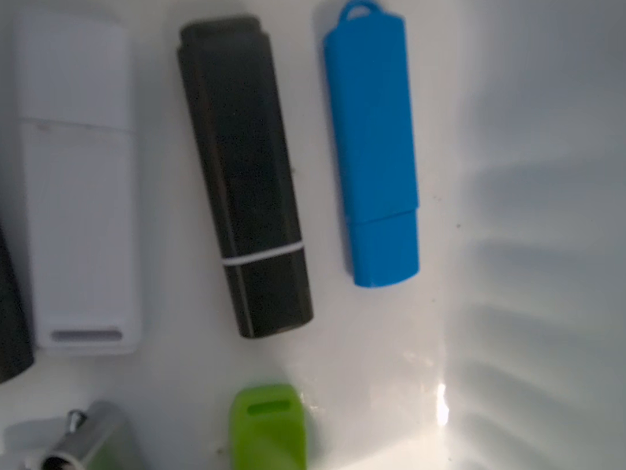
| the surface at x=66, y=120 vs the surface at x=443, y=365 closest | the surface at x=66, y=120 |
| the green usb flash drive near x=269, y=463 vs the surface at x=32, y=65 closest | the surface at x=32, y=65 |
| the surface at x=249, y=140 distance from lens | 8 cm |
